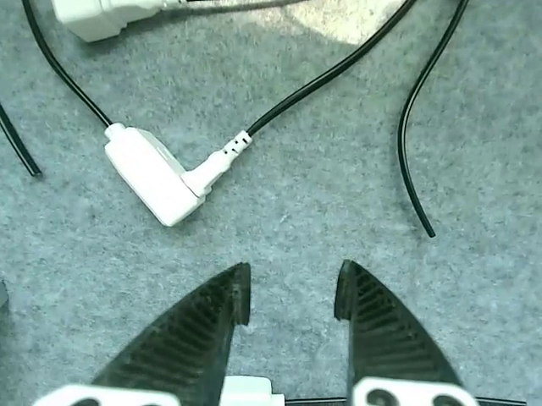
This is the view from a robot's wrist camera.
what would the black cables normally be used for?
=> carrying electricity or signals
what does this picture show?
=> a dark two-fingered gripper is above a grey felt-like surface with white connectors and black cables lying on it.
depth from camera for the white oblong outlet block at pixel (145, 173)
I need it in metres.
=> That's 0.179 m.
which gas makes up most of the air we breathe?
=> nitrogen
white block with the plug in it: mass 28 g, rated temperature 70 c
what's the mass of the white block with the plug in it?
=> the white block's mass is 28 g.
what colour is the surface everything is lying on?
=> it's a greyish colour with a slight green-blue tint.
